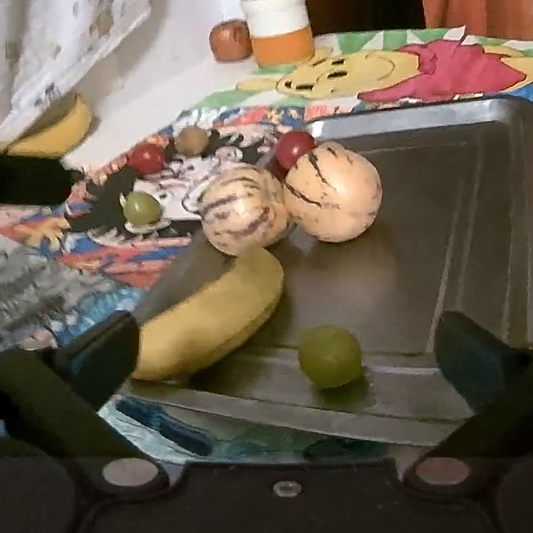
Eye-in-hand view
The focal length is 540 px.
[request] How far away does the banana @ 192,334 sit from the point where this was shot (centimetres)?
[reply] It's roughly 22.1 cm from the lens.
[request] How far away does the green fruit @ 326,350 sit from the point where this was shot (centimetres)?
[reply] It's roughly 20.2 cm from the lens.
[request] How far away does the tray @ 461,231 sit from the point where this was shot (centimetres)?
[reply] It's roughly 27.7 cm from the lens.
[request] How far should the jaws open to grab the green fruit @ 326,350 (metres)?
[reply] Around 0.025 m across.
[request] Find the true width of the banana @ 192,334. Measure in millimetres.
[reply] Roughly 30 mm.
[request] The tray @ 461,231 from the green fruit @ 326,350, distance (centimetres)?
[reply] I get 11.5 cm.
